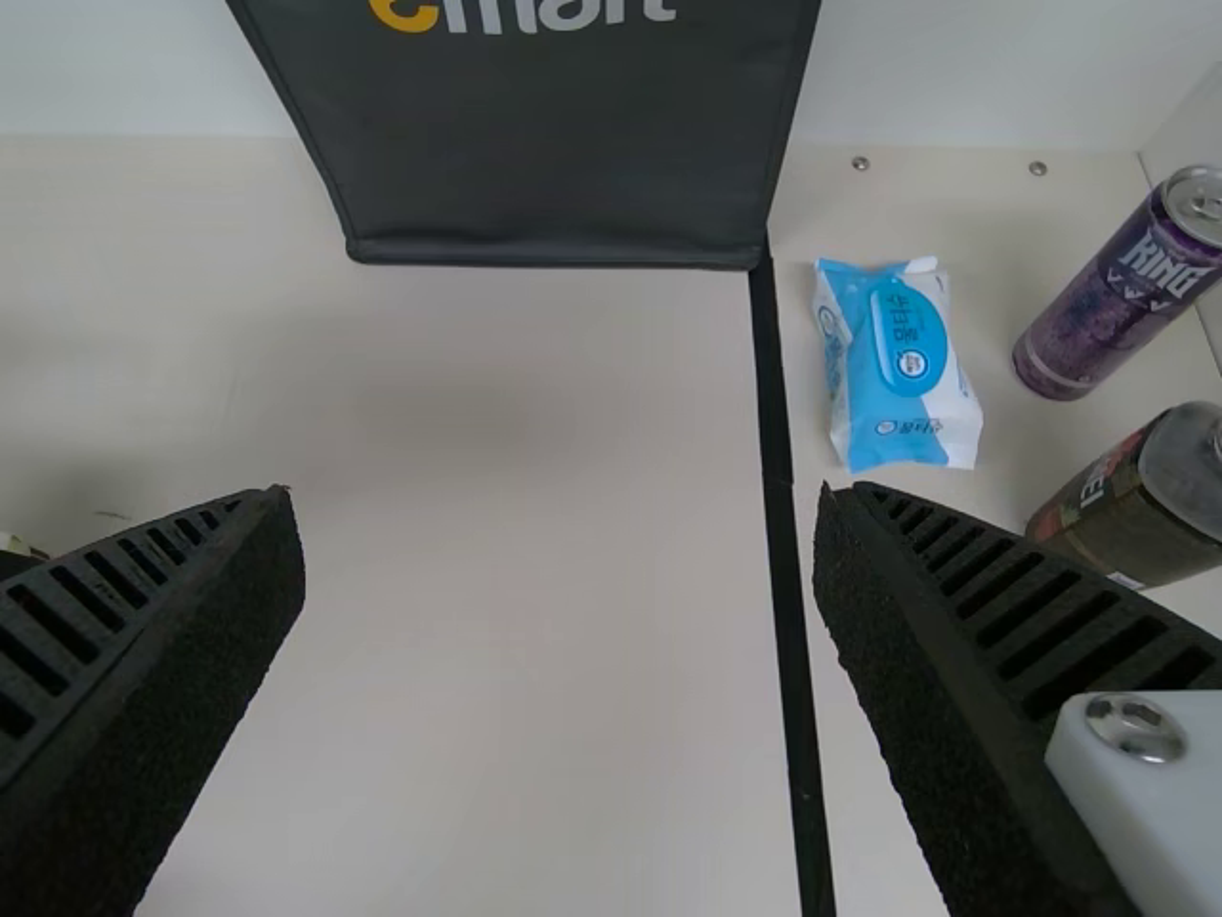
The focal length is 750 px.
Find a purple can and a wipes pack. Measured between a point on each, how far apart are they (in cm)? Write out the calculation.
Purple can: at (1159, 258), depth: about 37.9 cm
Wipes pack: at (905, 405), depth: about 44.0 cm
Difference in the image plane: about 12.9 cm
Depth difference = 44.0 - 37.9 = 6.1 cm
Distance = sqrt(difference in the image plane^2 + depth difference^2) = sqrt(12.9^2 + 6.1^2) = 14.3 cm
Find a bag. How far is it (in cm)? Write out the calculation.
Location: (482, 132)
Edges: (302, 133), (785, 133)
Span in the image = 785 - 302 = 483 px
Physical span: about 28.7 cm
Depth = focal length * physical span / span in the image = 750 * 28.7 / 483 = 44.6 cm
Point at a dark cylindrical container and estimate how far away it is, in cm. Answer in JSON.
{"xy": [1138, 516], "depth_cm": 35.2}
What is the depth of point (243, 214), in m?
0.557
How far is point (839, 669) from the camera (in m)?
0.426
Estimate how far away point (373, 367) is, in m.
0.504
